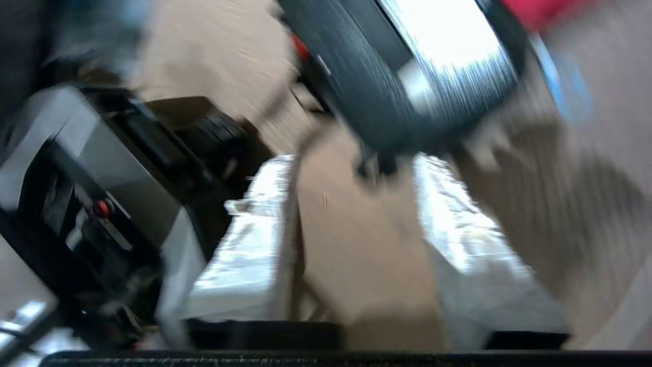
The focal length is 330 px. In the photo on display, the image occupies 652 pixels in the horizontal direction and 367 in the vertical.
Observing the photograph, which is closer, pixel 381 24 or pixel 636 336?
pixel 381 24

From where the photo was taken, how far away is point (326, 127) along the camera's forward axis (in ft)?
1.884

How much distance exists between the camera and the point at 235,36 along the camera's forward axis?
602 millimetres

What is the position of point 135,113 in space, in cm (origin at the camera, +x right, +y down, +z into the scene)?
(-26.6, -9.9, 45.1)

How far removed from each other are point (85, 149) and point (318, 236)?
396mm

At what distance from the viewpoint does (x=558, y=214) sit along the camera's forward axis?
46.1cm

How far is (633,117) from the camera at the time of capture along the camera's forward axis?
1.311 ft

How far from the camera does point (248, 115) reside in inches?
25.07

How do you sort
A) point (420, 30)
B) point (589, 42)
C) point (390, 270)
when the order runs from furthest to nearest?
point (390, 270) → point (589, 42) → point (420, 30)

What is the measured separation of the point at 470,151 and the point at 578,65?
16.5 centimetres

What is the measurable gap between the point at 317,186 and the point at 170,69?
15.78 inches

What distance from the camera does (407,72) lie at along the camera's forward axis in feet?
1.114

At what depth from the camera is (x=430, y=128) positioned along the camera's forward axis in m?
0.346

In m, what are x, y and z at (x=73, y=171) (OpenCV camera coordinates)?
(-0.345, -0.019, 0.440)

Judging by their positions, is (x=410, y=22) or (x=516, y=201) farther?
(x=516, y=201)

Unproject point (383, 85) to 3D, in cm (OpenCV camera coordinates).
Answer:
(6.1, -10.6, 35.3)

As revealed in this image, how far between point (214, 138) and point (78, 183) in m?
0.195

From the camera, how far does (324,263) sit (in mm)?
647

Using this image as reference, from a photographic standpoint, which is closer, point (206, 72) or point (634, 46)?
point (634, 46)

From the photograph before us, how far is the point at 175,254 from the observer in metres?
0.400

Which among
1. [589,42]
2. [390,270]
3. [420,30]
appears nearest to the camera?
[420,30]

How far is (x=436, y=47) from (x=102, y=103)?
0.421 metres

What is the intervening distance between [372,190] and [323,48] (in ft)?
0.889
